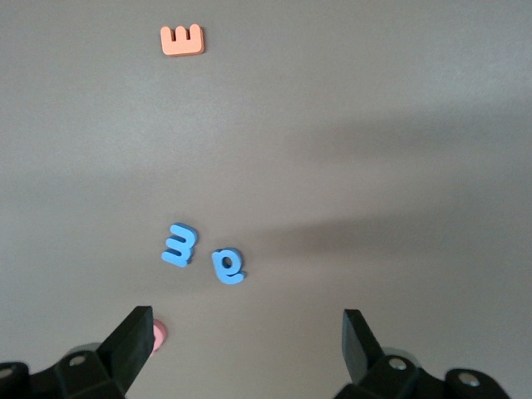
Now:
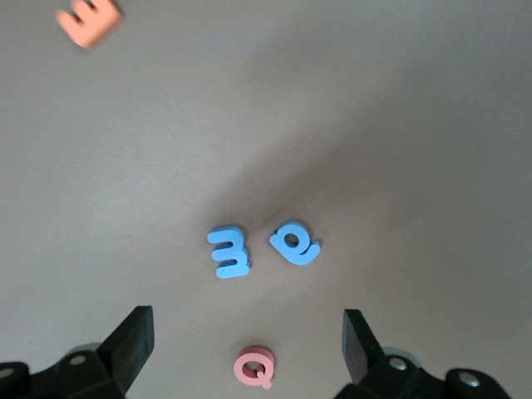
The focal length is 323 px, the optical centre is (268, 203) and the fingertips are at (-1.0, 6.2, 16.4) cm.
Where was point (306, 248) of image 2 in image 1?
[233, 273]
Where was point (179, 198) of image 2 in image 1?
[167, 188]
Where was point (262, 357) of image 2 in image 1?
[158, 330]
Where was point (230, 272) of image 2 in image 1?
[172, 259]
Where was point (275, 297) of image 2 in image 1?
[192, 294]
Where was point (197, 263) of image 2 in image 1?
[152, 239]
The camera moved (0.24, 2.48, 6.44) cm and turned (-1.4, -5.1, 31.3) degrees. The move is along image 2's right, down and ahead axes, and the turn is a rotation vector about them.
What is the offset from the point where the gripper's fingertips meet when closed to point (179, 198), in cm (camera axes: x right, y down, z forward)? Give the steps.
Match in image 1: (167, 188)
Lens distortion: small
Without the rotation = (167, 188) rotated by (1.4, 5.1, -31.3) degrees = (201, 227)
Shift in y = 227 − 198 = 29 px
Pixels from centre = 227 − 203 = 24 px
Depth = (focal length × move down − pixels from centre × move ahead) ÷ shift = (323 × 2.48 − 24 × 6.44) ÷ 29 = (801.04 − 154.56) ÷ 29 = 646.48 ÷ 29 = 22.3 cm
Right of the camera = (x − centre x) × depth ÷ focal length = (179 − 268) × 22.3 ÷ 323 = -6.1 cm
Down from the camera = (y − centre y) × depth ÷ focal length = (198 − 203) × 22.3 ÷ 323 = -0.3 cm
Offset = (right, down, depth) − fingertips = (-6.1, -0.3, 22.3) − (-1.0, 6.2, 16.4) = (-5.1, -6.5, 5.9) cm
Between the fingers? no
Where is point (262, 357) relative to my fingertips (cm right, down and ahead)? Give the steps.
Match in image 1: (158, 330)
Lens distortion: small
Without the rotation = (158, 330) rotated by (1.4, 5.1, -31.3) degrees = (266, 349)
Shift in y = 349 − 357 = -8 px, too small to triangulate
Estimated depth ≈ 25.4 cm
Right of the camera = (x − centre x) × depth ÷ focal length = (262 − 268) × 25.4 ÷ 323 = -0.5 cm
Down from the camera = (y − centre y) × depth ÷ focal length = (357 − 203) × 25.4 ÷ 323 = 12.1 cm
Offset = (right, down, depth) − fingertips = (-0.5, 12.1, 25.4) − (-1.0, 6.2, 16.4) = (0.5, 5.9, 9.0) cm
Between the fingers? no
